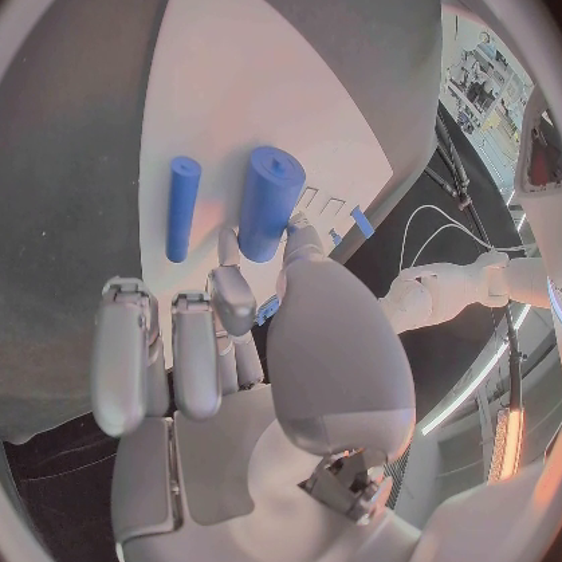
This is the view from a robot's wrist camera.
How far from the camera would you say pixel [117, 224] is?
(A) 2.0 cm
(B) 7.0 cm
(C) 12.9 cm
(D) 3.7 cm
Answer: B
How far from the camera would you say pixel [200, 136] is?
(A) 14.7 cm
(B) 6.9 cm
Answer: B
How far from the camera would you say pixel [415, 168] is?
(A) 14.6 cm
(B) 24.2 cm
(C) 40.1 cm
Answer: C
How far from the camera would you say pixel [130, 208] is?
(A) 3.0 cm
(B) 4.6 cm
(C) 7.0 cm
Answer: C
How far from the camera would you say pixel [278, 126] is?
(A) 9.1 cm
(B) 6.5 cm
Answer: A
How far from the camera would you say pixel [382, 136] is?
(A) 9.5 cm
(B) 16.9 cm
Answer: B
